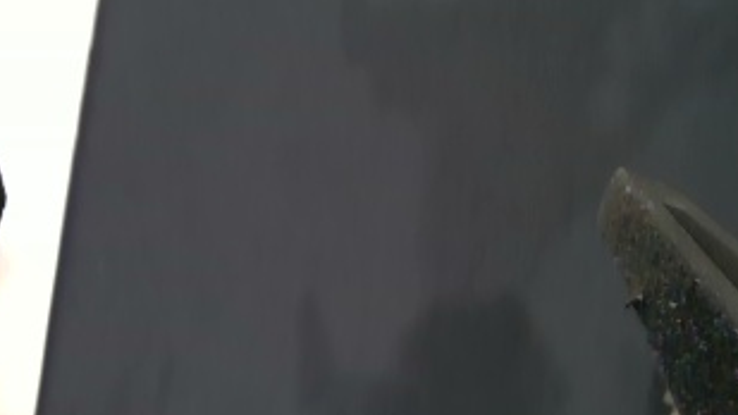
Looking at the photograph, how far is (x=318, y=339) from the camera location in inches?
16.89

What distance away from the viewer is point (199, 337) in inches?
17.21

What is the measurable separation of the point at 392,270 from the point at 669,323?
31.3 centimetres

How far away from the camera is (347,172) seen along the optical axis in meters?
0.43

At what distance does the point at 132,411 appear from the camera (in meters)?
0.44

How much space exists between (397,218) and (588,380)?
0.411 feet

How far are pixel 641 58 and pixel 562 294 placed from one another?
0.13 meters

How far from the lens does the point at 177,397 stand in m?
0.44

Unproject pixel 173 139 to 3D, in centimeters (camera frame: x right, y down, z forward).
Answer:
(-11.7, -4.0, 44.9)

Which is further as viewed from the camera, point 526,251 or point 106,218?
point 106,218

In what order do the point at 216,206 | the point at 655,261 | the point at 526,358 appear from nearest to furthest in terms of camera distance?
the point at 655,261, the point at 526,358, the point at 216,206

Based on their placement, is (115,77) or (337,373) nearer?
(337,373)

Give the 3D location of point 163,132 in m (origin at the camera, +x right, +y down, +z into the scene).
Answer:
(-0.123, -0.045, 0.451)

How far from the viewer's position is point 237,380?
17.02 inches

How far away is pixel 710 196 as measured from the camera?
0.41 m

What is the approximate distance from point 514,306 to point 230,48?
214 mm

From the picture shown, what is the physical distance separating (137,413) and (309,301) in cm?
12.2

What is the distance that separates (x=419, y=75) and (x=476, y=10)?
0.149 ft

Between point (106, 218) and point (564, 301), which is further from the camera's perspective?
point (106, 218)

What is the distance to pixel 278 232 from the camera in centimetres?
43.7

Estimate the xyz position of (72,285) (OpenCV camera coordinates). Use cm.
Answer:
(-18.0, 4.8, 45.0)

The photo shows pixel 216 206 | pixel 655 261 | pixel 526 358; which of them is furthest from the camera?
pixel 216 206

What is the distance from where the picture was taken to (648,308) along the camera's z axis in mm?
123
